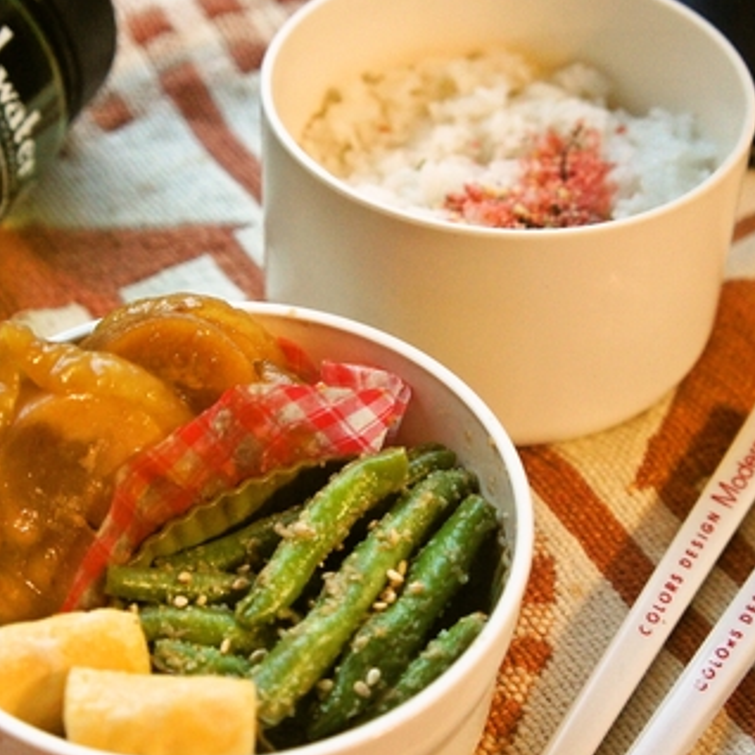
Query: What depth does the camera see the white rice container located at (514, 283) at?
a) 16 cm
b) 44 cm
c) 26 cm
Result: b
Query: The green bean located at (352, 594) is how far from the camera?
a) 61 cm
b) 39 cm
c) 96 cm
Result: b
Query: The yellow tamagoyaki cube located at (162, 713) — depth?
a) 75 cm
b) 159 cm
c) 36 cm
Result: c
